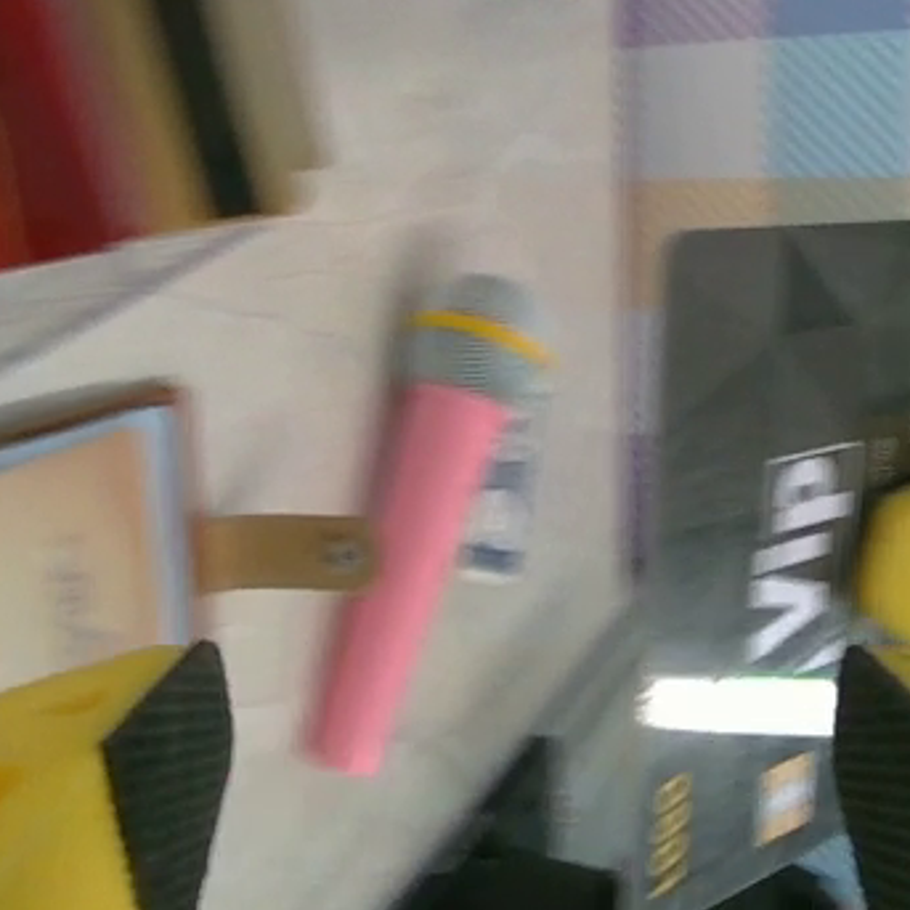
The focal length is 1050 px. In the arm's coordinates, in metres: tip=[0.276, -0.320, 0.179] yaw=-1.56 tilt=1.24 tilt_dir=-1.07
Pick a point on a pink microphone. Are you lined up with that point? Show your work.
Pink microphone: pixel (476, 356)
Going straight down, the gripper lands: left of the image
Offset right in the image ≈ 0.247 m
Offset up in the image ≈ 0.019 m
Image right, in the arm's axes = (cos(yaw), sin(yaw)) = (cos(-1.56), sin(-1.56)) = (0.011, -1.000)
Image up, in the arm's axes = (-sin(yaw), cos(yaw)) = (1.000, 0.011)
Move = offset right · image right + offset up · image up = 0.247 · (0.011, -1.000) + 0.019 · (1.000, 0.011) = (0.022, -0.247) m
New position = tip + move = (0.276, -0.320) + (0.022, -0.247) = (0.298, -0.567) m
Length of the move = √(0.022² + (-0.247)²) = 0.248 m
Lined up (within 0.02 m)? 0.248 ≥ 0.02, so no
